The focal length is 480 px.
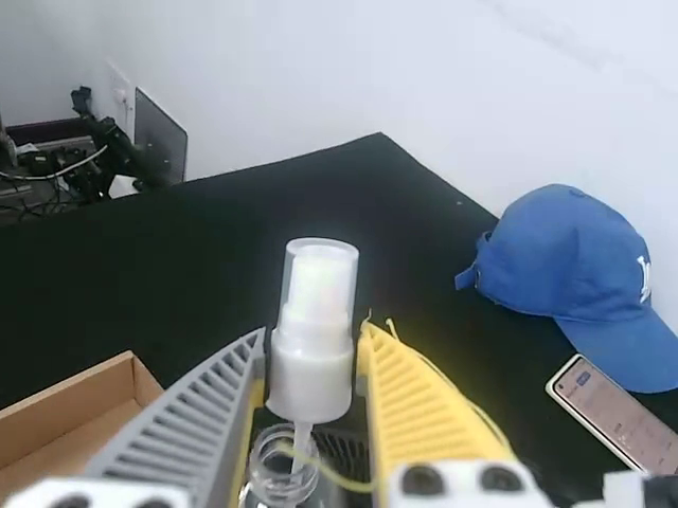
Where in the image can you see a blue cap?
(577, 280)

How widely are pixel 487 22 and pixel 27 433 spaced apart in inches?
24.91

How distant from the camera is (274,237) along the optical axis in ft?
1.860

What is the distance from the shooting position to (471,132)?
2.171ft

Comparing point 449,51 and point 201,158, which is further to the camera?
point 201,158

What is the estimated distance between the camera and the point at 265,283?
0.512 meters

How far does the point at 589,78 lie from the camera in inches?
20.93

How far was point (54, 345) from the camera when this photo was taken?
0.412m

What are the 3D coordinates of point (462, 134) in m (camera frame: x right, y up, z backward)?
(0.190, 0.158, -0.674)

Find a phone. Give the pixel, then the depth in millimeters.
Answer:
(614, 407), 461 millimeters

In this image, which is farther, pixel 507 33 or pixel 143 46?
pixel 143 46

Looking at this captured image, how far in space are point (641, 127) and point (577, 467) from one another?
1.148ft

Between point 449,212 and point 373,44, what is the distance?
0.283 meters

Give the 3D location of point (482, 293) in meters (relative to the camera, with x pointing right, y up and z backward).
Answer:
(0.179, -0.052, -0.552)

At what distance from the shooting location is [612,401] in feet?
1.533

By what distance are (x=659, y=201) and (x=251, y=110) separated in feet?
2.472

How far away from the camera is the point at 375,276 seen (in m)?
0.548

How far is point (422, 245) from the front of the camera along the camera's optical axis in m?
0.610

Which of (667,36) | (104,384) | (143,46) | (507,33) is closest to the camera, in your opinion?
(104,384)
